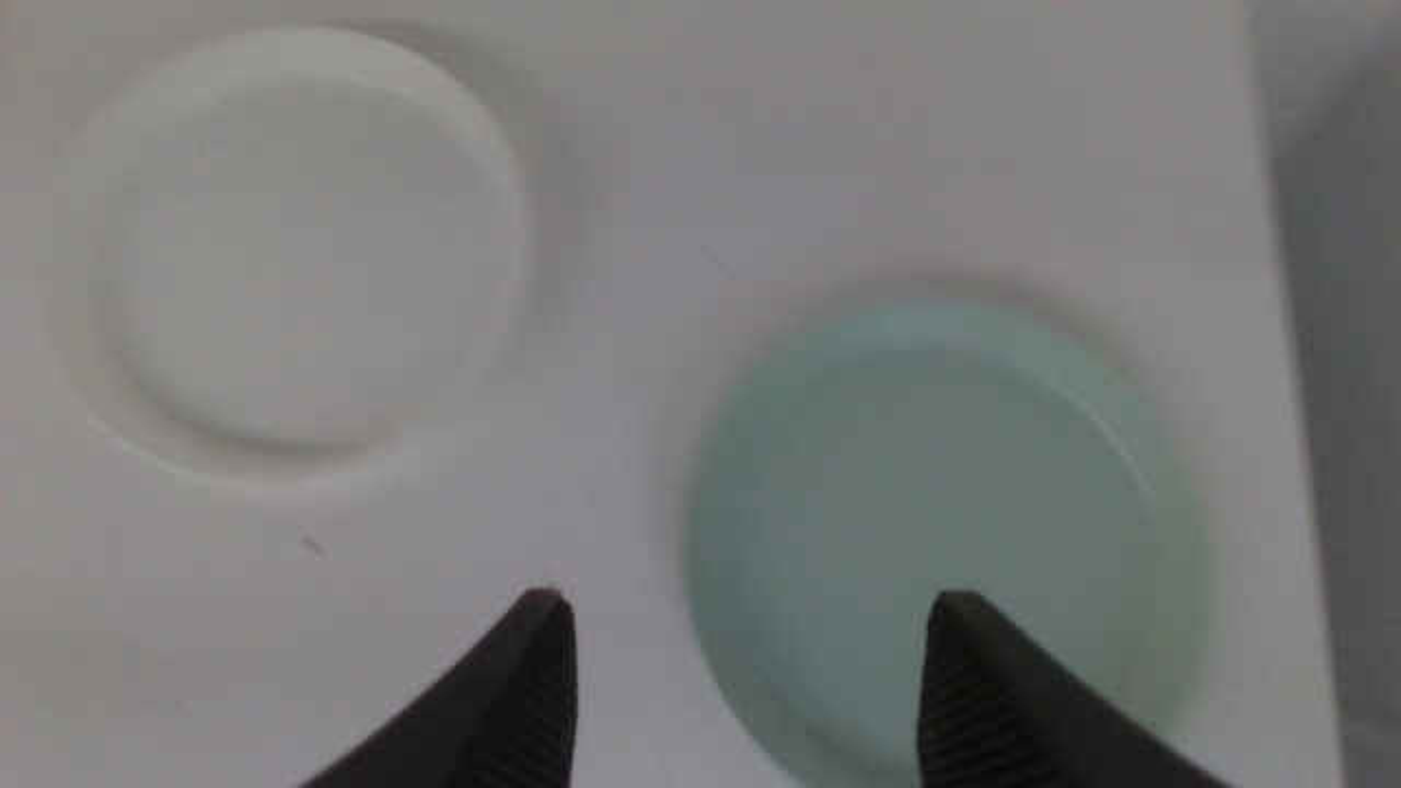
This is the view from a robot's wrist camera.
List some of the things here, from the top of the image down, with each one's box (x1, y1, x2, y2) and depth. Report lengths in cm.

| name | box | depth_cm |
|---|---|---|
| white plate | [42, 28, 530, 473] | 40.4 |
| light green plate | [687, 298, 1208, 788] | 37.3 |

